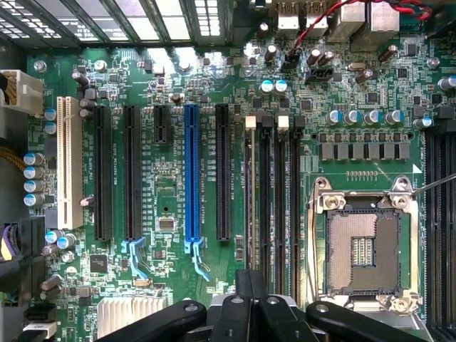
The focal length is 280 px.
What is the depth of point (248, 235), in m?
0.193
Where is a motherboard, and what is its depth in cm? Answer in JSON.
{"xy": [187, 167], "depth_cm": 18.6}
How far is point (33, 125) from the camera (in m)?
0.193
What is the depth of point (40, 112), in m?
0.190
